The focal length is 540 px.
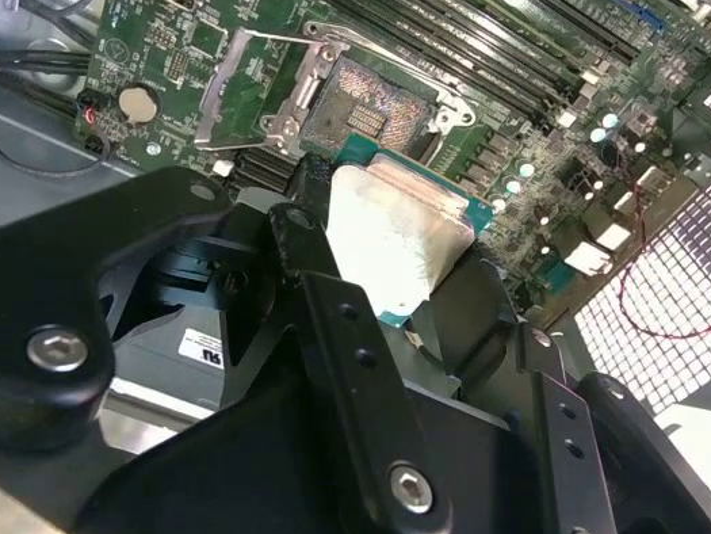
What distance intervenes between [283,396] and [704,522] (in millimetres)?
72

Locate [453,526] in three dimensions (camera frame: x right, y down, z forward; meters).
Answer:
(0.012, 0.033, 0.069)

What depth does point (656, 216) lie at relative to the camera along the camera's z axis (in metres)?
0.294

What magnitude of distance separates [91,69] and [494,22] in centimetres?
21.0

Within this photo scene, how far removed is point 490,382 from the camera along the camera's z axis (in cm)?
11.4

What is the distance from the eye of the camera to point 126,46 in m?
0.273

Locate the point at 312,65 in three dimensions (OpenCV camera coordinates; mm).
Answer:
(-22, -102, 271)

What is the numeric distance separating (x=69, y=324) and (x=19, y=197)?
9.25 inches

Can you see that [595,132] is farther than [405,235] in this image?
Yes

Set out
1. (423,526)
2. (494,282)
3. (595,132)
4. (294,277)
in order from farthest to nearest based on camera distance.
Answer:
1. (595,132)
2. (494,282)
3. (294,277)
4. (423,526)

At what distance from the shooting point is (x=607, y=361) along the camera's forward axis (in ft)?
0.946

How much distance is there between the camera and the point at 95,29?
282 mm

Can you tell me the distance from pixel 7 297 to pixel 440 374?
282 mm

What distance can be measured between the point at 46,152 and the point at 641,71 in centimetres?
31.8

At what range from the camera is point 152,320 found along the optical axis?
98 mm

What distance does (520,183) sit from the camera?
311 mm

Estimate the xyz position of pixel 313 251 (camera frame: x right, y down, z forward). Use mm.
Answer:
(-8, -3, 102)

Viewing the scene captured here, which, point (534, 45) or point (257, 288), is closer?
point (257, 288)

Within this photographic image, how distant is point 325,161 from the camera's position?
14.1 cm

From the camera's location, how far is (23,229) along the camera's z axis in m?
0.073

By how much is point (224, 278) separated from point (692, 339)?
0.759ft

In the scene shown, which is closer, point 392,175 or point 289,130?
point 392,175

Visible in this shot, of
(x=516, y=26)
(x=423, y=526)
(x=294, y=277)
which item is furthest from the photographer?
(x=516, y=26)
